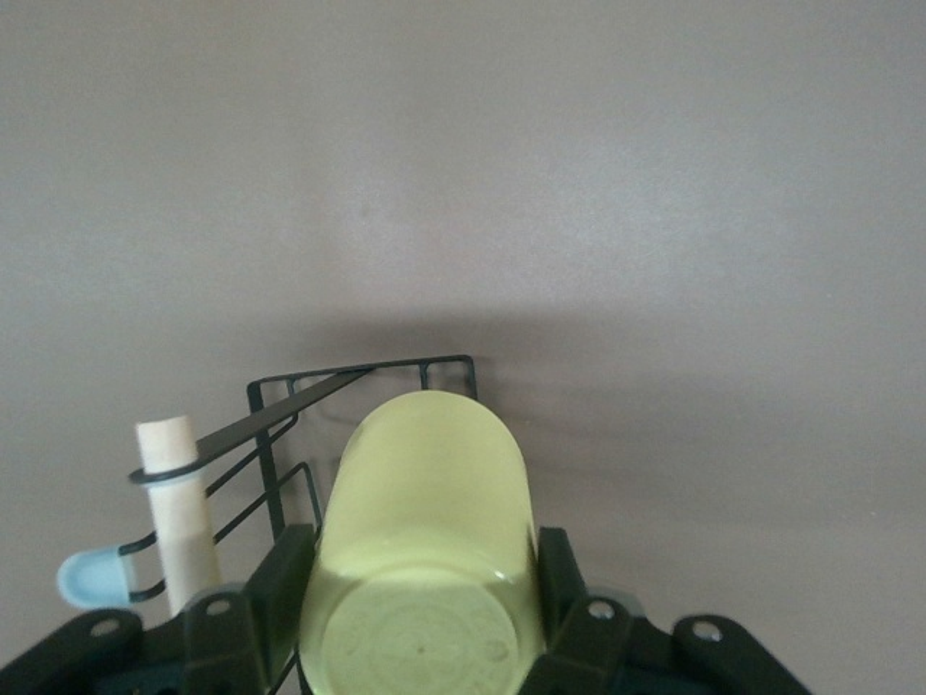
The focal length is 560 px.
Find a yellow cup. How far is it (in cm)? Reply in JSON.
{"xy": [423, 604], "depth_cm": 12.2}
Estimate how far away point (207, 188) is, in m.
0.317
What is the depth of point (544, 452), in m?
0.312
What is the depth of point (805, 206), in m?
0.278
